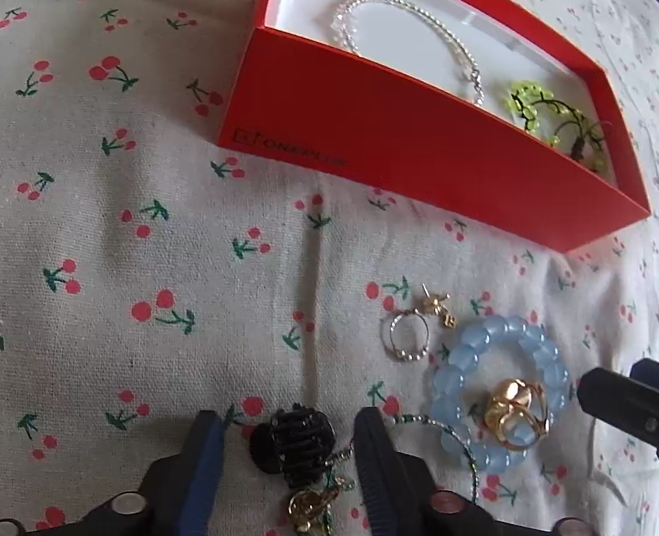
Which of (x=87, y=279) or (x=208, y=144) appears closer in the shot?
(x=87, y=279)

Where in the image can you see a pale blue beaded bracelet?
(496, 394)

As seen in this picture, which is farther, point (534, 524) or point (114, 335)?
point (534, 524)

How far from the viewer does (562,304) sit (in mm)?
188

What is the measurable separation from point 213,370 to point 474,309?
10.5 cm

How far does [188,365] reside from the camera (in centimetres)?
11.7

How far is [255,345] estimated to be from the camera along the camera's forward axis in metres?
0.127

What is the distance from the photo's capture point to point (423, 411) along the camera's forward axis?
14.4 centimetres

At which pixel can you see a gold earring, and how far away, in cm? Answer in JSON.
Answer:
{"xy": [439, 307], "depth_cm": 15.9}

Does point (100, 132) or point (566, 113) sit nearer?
point (100, 132)

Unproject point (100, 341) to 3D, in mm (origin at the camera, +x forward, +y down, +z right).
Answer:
(109, 20, -66)

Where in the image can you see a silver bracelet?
[409,31]

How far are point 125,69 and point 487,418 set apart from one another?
190 millimetres

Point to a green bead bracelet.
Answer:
(555, 120)

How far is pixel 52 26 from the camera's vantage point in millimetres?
126

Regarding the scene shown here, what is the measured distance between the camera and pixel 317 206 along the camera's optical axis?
14.9cm

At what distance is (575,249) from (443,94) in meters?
0.139

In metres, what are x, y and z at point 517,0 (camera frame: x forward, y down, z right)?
(0.262, -0.209, 0.149)

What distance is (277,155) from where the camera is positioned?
0.147m

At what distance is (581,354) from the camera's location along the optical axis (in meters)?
0.184

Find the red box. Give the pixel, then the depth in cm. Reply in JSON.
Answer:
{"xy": [409, 155], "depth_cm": 14.2}

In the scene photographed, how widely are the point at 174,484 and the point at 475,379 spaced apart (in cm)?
12.2

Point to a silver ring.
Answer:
(406, 339)
